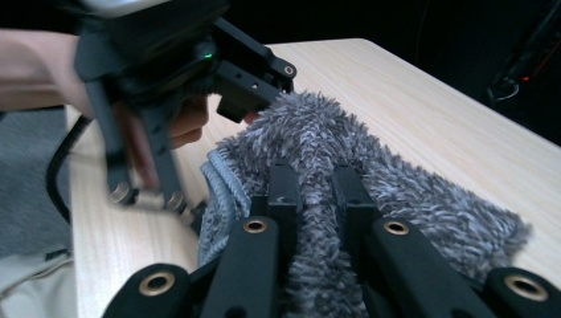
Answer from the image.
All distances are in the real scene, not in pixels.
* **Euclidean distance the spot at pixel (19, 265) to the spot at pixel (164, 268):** 339mm
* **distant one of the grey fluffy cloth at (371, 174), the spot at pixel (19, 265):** the spot at pixel (19, 265)
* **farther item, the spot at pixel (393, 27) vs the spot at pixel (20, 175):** the spot at pixel (393, 27)
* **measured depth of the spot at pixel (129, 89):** 125mm
